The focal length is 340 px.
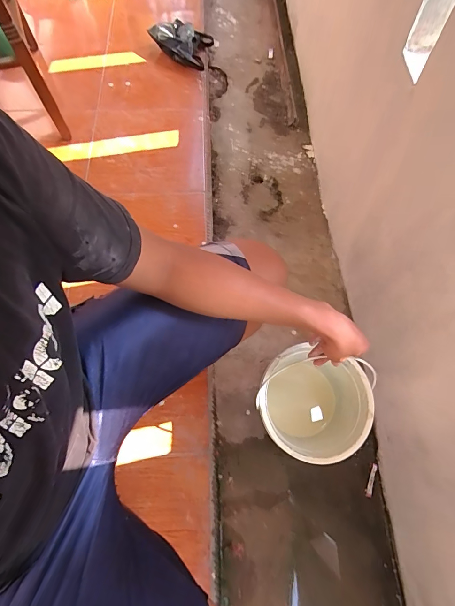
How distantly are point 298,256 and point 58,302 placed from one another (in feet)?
2.748

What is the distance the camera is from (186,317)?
1.716ft

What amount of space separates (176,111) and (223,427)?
1.051 metres

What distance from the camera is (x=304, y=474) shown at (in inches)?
32.19

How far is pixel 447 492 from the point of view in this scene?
573 millimetres

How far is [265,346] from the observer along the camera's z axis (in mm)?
902

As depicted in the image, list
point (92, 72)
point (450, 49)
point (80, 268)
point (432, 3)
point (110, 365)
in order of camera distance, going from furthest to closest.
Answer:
point (92, 72) → point (450, 49) → point (432, 3) → point (110, 365) → point (80, 268)

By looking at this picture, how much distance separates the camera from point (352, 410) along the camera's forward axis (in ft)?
2.606

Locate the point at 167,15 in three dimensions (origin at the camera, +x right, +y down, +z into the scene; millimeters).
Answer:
(-333, -1594, 1888)

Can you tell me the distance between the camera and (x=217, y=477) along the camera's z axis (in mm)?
803

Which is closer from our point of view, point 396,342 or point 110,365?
point 110,365

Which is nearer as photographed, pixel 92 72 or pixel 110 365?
pixel 110 365

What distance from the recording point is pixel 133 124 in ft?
3.830

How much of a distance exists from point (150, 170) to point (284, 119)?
0.550 m

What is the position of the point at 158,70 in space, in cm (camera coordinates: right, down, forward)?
(-25.4, -85.9, 125.4)

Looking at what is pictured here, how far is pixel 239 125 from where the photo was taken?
4.150ft

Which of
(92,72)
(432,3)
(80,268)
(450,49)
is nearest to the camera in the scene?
(80,268)

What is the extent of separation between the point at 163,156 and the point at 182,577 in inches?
43.60

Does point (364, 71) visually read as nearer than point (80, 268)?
No

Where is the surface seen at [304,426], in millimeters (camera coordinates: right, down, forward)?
(182, 294, 805)

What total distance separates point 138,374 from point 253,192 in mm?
833

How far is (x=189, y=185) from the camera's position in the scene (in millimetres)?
1103

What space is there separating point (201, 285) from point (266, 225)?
0.697 m
